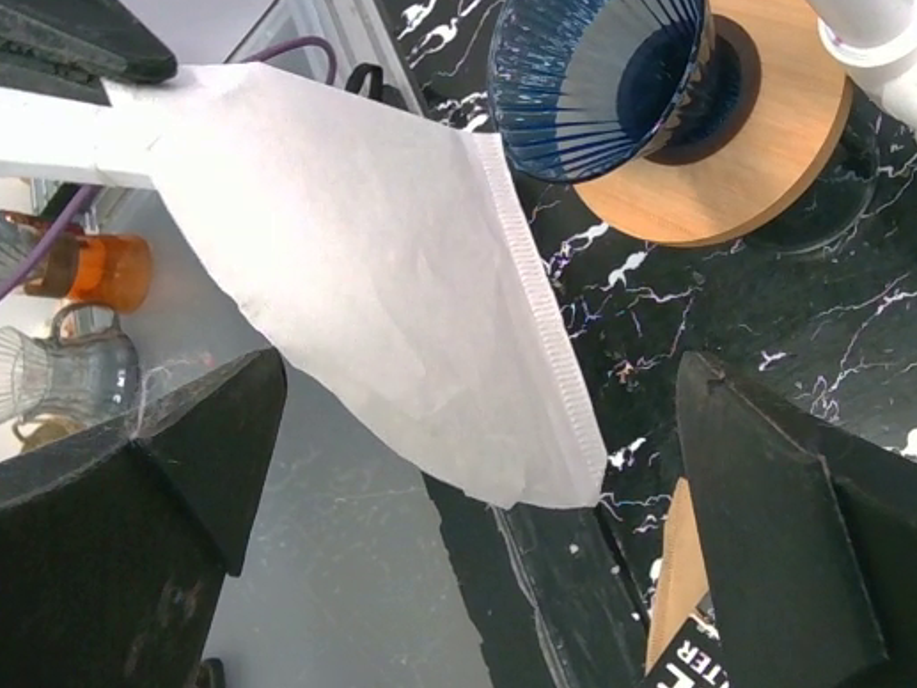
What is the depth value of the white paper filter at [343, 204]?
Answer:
About 156 millimetres from the camera.
